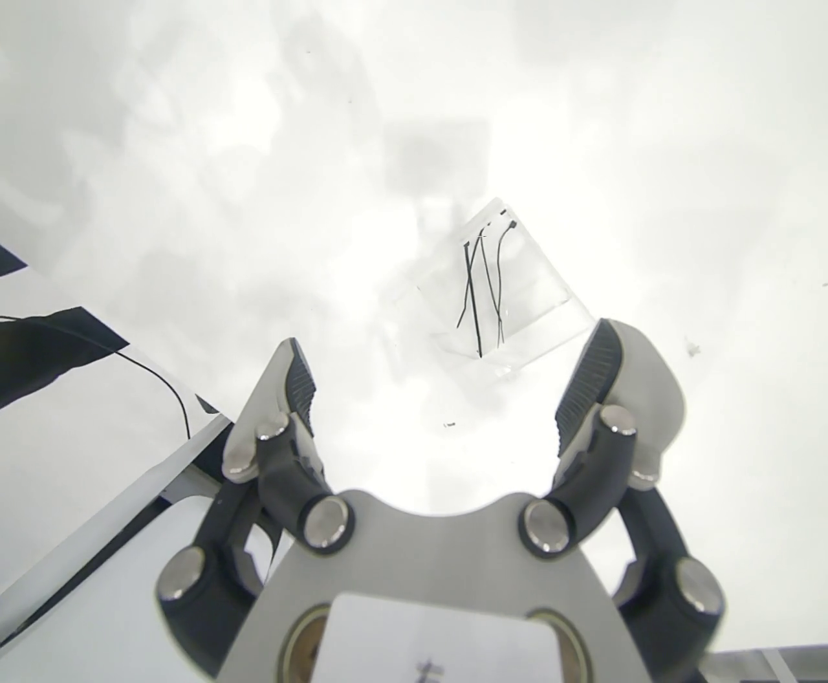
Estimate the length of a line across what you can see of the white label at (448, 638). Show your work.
True size ~ 3.4 cm
Endpoints: (323, 638), (556, 638)
Size in pixels = 556 - 323 = 233 px
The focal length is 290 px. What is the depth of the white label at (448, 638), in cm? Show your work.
Depth = focal length * true size / size in pixels = 290 * 3.4 / 233 = 4.2 cm
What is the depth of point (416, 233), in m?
0.205
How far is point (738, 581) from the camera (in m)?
0.317
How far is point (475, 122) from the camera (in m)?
0.172
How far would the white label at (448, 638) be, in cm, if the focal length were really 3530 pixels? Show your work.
Depth = focal length * true size / size in pixels = 3530 * 3.4 / 233 = 51.5 cm
